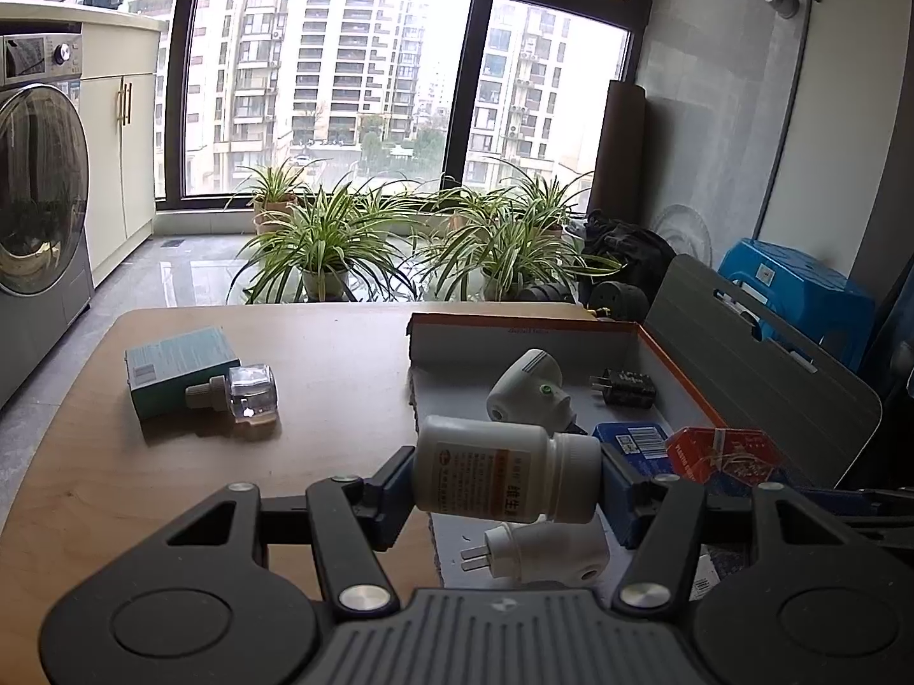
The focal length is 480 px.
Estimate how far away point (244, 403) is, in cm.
31.4
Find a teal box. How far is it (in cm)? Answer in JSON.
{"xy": [179, 368], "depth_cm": 30.9}
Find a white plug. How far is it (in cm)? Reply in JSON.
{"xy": [539, 550], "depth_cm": 22.7}
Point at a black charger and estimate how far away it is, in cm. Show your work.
Pixel: (625, 388)
Edges: (591, 385), (656, 392)
Span in pixels = √((656 − 591)² + (392 − 385)²) = 65 px
Real span ≈ 6.0 cm
Distance from the camera = focal length × real span / span in pixels = 480 × 6.0 / 65 = 44.3 cm
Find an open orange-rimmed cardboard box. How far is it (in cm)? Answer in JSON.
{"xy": [676, 372], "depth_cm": 40.4}
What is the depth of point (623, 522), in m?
0.108
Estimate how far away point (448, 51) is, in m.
1.602
